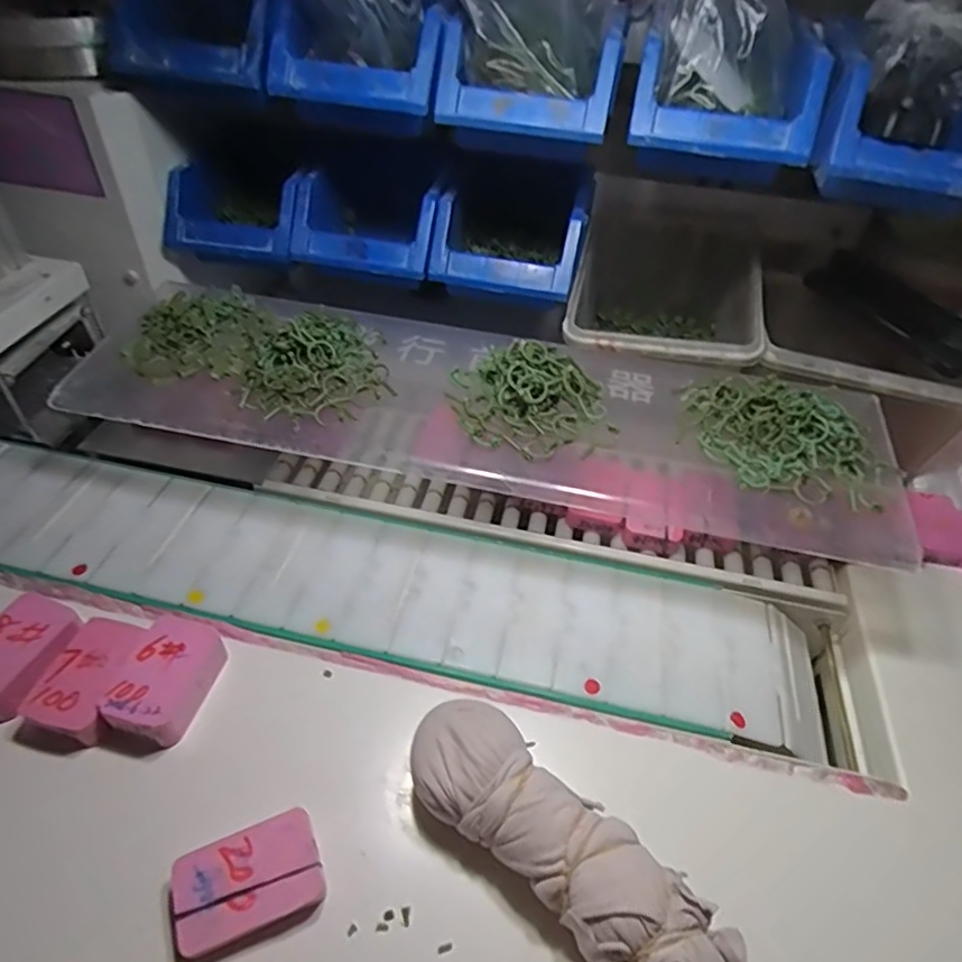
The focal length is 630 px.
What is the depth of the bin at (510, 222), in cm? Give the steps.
Opposite edges: (436, 214), (584, 239)
Physical span ≈ 13.5 cm
Span in pixels = √((584 − 436)² + (239 − 214)²) = 150 px
Depth = focal length × physical span ÷ span in pixels = 630 × 13.5 ÷ 150 = 56.7 cm
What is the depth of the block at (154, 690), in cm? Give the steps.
Opposite edges: (201, 622), (134, 735)
Physical span ≈ 8.4 cm
Span in pixels = √((201 − 134)² + (735 − 622)²) = 131 px
Depth = focal length × physical span ÷ span in pixels = 630 × 8.4 ÷ 131 = 40.4 cm
